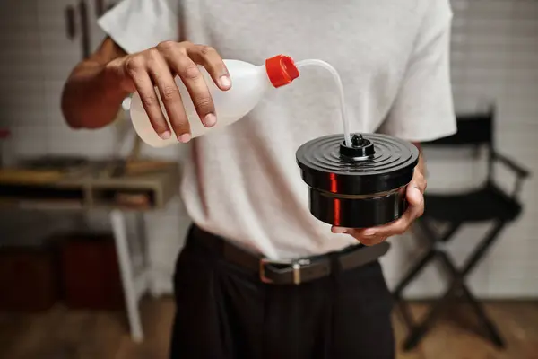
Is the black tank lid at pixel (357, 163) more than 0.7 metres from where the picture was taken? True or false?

True.

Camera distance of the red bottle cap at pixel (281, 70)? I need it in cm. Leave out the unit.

105.9

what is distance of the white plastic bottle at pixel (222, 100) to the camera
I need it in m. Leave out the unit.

1.099

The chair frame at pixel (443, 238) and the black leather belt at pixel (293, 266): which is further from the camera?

chair frame

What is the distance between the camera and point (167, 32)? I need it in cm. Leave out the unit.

129.6

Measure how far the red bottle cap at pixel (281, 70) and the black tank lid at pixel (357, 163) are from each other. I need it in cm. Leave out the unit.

13.9

